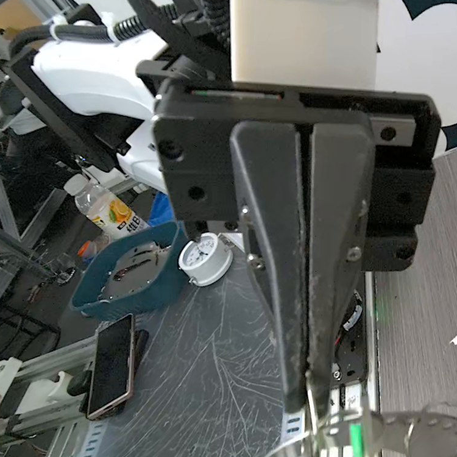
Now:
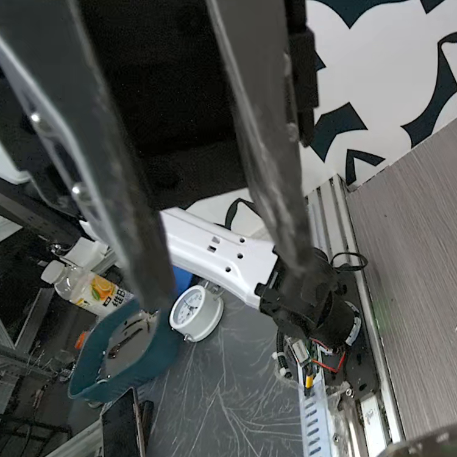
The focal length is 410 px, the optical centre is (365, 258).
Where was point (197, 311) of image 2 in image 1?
[207, 257]
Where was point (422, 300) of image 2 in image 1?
[424, 305]
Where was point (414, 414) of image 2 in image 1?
[393, 410]
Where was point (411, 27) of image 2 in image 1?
out of view
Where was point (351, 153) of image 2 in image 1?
hidden
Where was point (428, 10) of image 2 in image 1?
out of view
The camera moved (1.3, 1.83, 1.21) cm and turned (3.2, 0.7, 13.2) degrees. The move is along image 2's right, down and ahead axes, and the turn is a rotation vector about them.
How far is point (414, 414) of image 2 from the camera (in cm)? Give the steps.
Same point in image 1: (393, 410)
Lens distortion: small, but non-square pixels can throw off triangulation
Estimated depth ≈ 44.2 cm
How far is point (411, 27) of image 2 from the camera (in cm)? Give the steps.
Same point in image 1: out of view, so can't triangulate
Estimated depth ≈ 62.5 cm
